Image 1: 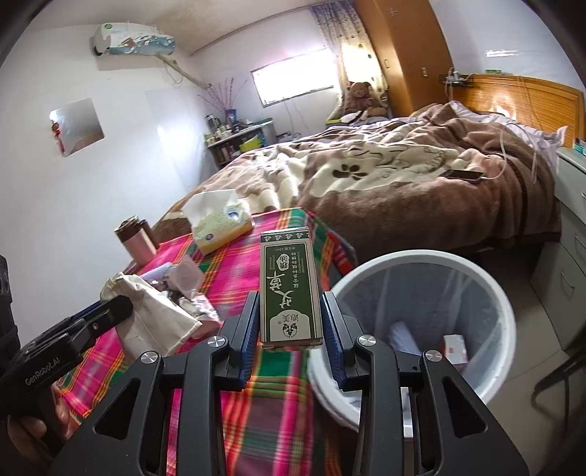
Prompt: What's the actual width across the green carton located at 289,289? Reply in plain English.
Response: The real-world width of the green carton located at 289,289 is close to 1 in.

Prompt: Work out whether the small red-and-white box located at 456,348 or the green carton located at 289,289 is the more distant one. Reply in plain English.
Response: From the camera's viewpoint, the farther of the small red-and-white box located at 456,348 and the green carton located at 289,289 is the small red-and-white box.

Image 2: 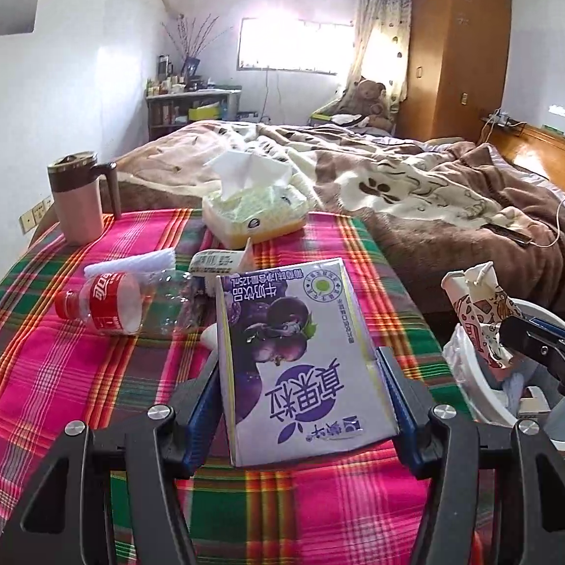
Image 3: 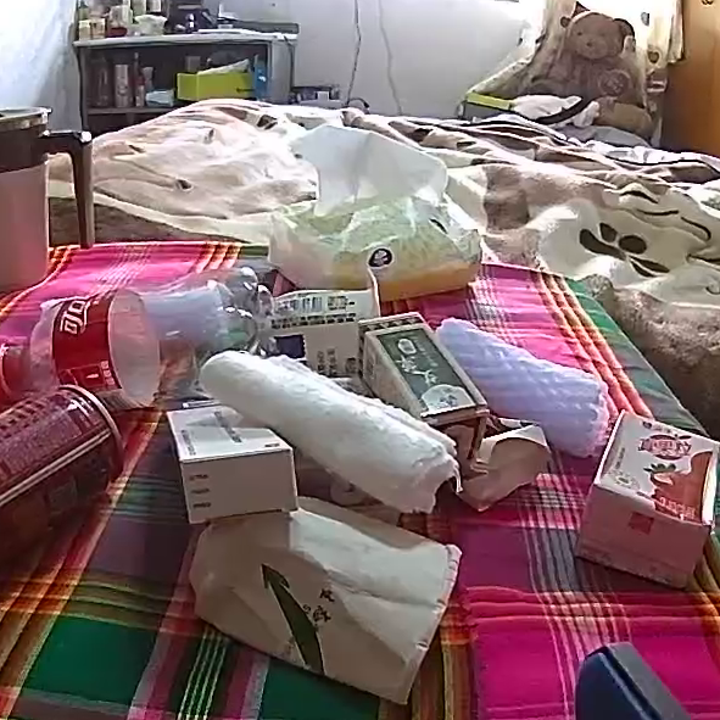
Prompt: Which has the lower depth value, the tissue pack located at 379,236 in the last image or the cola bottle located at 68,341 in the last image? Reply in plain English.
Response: Looking at the tissue pack located at 379,236 in the last image and the cola bottle located at 68,341 in the last image, the camera sits closer to the cola bottle.

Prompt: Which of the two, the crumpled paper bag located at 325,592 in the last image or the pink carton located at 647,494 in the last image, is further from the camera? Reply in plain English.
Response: Of the two, the crumpled paper bag located at 325,592 in the last image and the pink carton located at 647,494 in the last image, the farther is the pink carton.

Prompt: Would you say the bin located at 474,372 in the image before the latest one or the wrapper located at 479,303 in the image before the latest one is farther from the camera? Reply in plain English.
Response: Between the bin located at 474,372 in the image before the latest one and the wrapper located at 479,303 in the image before the latest one, the one lying at greater depth is the bin.

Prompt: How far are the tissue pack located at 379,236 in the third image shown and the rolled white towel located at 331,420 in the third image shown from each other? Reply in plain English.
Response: The distance separating the tissue pack located at 379,236 in the third image shown and the rolled white towel located at 331,420 in the third image shown is roughly 11 in.

